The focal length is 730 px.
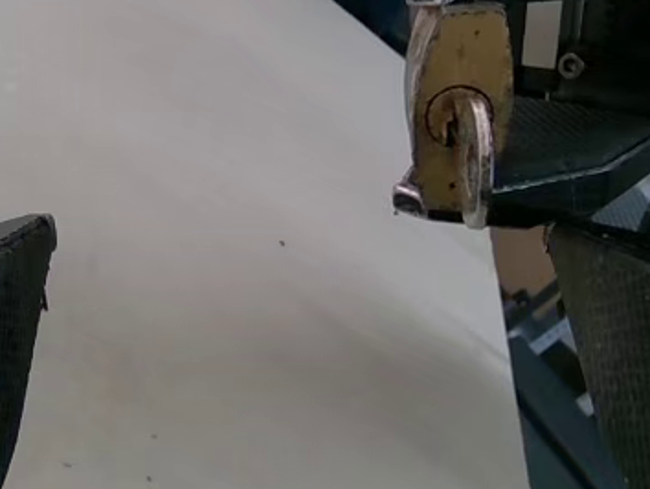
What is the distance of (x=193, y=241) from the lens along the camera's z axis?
280 mm

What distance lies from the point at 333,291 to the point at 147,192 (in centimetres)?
9.5

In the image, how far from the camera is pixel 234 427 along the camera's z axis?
0.748 feet

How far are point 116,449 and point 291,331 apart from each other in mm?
103

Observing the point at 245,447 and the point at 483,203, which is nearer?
the point at 483,203

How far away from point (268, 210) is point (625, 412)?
257 millimetres

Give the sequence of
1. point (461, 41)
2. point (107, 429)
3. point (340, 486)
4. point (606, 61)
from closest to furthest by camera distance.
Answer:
point (461, 41), point (606, 61), point (107, 429), point (340, 486)

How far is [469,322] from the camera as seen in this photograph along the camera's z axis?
0.40 meters

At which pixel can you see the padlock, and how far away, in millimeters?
(458,100), 90 millimeters

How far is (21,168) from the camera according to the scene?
0.784ft

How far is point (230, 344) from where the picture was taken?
0.25 metres

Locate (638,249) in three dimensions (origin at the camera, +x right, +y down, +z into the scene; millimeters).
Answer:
(36, 0, 89)

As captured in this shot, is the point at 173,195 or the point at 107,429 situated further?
the point at 173,195

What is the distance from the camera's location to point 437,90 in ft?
0.29

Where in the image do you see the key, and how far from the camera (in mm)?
[472,155], 91 mm

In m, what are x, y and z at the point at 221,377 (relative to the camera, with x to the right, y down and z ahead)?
(-0.034, 0.044, 0.239)

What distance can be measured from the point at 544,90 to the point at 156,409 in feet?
0.45

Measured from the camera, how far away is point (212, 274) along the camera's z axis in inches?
10.73

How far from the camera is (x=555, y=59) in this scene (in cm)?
14.0
